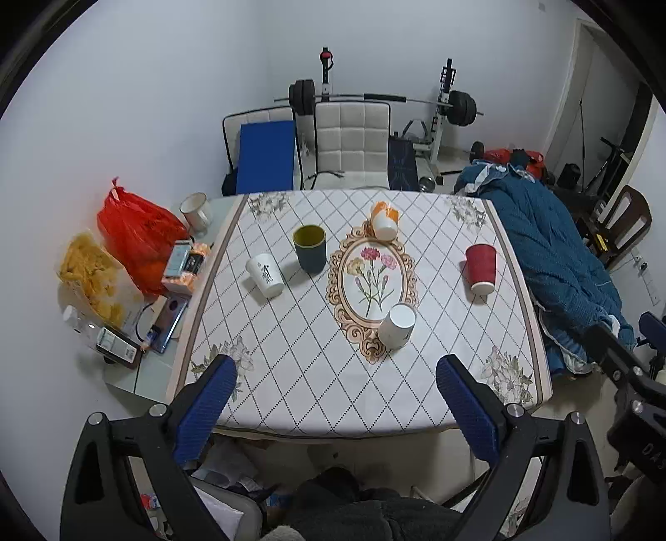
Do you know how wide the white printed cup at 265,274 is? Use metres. 0.065 metres
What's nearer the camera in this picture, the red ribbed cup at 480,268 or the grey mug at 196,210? The red ribbed cup
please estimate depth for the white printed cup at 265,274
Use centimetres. 54.7 centimetres
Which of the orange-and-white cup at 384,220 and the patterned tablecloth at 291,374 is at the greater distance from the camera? The orange-and-white cup
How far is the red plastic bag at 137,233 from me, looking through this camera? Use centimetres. 51.3 centimetres
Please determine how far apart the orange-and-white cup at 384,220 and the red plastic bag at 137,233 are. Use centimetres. 65.1 centimetres
